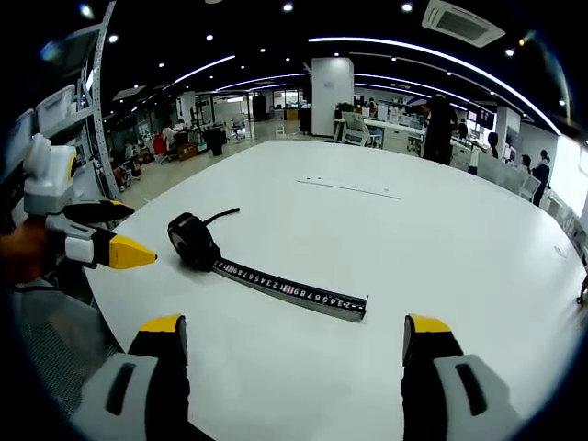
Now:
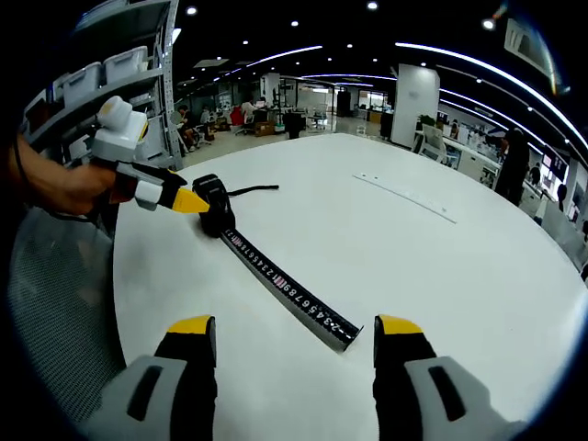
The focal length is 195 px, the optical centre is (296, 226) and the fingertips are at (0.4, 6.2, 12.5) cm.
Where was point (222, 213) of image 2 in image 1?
[207, 248]
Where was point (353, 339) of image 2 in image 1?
[364, 308]
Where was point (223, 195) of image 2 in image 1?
[205, 231]
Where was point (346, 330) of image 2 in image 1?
[357, 303]
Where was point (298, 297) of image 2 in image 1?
[309, 295]
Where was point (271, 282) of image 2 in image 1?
[281, 292]
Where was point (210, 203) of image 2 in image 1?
[194, 243]
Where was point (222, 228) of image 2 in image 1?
[211, 261]
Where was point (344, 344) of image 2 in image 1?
[360, 314]
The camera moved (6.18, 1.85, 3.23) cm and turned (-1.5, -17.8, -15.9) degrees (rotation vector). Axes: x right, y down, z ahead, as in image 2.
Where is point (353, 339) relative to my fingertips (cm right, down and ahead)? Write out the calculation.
Match in image 1: (364, 308)
Lens distortion: large, but it mostly cancels out here
Corrected for the turn = (364, 308) rotated by (1.5, 17.8, 15.9) degrees = (410, 341)
Parallax in x = 410 − 353 = 57 px
Pixels from centre = 410 − 296 = 114 px
Depth = (focal length × move right − pixels from centre × move ahead) / parallax = (195 × 6.18 − 114 × 3.23) / 57 = (1205.1 − 368.22) / 57 = 836.88 / 57 = 14.7 cm
Right of the camera ≈ 5.1 cm
Down from the camera ≈ 10.0 cm
From the fingertips = (right, down, depth) − fingertips = (5.1, 10.0, 14.7) − (0.4, 6.2, 12.5) = (4.7, 3.8, 2.2) cm
Between the fingers? no
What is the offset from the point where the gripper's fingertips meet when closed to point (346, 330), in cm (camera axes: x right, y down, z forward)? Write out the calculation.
Match in image 1: (357, 303)
Lens distortion: large, but it mostly cancels out here
Corrected for the turn = (357, 303) rotated by (1.5, 17.8, 15.9) degrees = (403, 332)
Parallax in x = 403 − 346 = 57 px
Pixels from centre = 403 − 296 = 107 px
Depth = (focal length × move right − pixels from centre × move ahead) / parallax = (195 × 6.18 − 107 × 3.23) / 57 = (1205.1 − 345.61) / 57 = 859.49 / 57 = 15.1 cm
Right of the camera ≈ 4.5 cm
Down from the camera ≈ 9.1 cm
From the fingertips = (right, down, depth) − fingertips = (4.5, 9.1, 15.1) − (0.4, 6.2, 12.5) = (4.1, 2.9, 2.6) cm
Between the fingers? no
